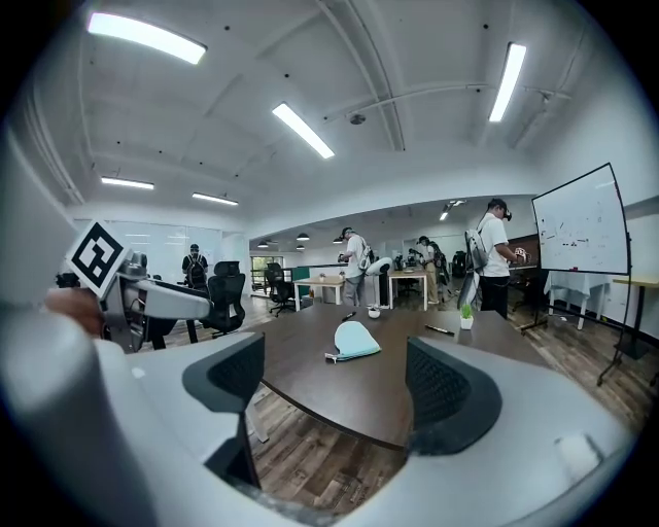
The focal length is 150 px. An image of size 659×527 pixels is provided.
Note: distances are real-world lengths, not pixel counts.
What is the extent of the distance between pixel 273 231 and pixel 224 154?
2467 millimetres

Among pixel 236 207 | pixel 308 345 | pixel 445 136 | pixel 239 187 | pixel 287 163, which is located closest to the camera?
pixel 308 345

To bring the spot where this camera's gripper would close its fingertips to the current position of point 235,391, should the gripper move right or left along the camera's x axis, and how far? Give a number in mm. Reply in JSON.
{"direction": "left", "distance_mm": 39}

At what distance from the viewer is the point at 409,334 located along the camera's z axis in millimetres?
577

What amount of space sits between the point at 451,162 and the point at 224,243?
6.360 metres

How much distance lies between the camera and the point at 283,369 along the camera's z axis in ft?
1.358

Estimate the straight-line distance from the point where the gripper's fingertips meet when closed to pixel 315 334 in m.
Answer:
0.635

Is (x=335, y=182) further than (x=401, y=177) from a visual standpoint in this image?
Yes

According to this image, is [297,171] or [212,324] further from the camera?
[297,171]

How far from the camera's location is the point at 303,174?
12.814 ft

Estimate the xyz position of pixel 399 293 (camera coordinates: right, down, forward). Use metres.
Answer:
(1.871, 0.942, 4.124)

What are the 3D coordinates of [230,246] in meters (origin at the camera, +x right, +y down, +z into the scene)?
(-3.436, -0.469, 4.655)

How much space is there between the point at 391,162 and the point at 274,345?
11.746 ft

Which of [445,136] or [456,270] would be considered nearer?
[445,136]

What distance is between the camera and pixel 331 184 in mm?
3529

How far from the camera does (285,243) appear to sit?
18.829ft

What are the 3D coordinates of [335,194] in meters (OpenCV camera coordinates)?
(0.062, -1.561, 3.475)

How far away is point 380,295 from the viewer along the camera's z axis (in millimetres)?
3042

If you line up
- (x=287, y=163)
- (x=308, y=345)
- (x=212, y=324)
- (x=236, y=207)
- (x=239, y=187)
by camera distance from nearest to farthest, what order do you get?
1. (x=308, y=345)
2. (x=212, y=324)
3. (x=287, y=163)
4. (x=239, y=187)
5. (x=236, y=207)

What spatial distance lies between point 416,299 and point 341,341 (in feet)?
12.006

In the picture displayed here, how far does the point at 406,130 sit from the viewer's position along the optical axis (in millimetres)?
2182

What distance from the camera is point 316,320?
0.839 meters

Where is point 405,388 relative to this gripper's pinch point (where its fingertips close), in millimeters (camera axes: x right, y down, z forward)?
(185, 262, 190)

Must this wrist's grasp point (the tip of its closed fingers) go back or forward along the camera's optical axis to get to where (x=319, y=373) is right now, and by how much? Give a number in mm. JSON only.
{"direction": "forward", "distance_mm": 288}

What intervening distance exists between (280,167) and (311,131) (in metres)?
2.268

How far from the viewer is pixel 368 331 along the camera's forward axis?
1.970 ft

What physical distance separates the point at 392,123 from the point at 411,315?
9.782ft
